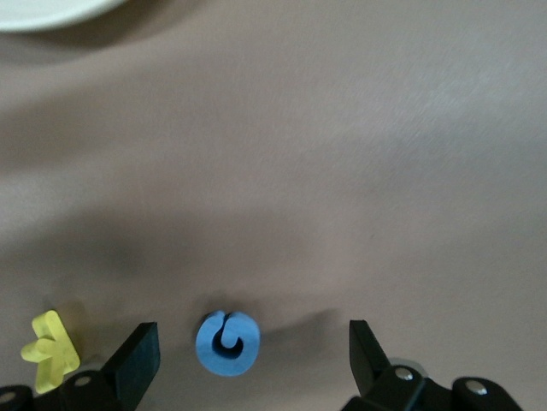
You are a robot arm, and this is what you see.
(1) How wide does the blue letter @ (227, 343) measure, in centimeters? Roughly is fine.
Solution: 3 cm
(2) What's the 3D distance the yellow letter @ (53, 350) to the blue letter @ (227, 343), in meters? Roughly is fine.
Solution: 0.09 m
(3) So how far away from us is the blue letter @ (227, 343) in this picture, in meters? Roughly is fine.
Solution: 0.16 m
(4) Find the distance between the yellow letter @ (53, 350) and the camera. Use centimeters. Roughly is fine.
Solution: 16 cm
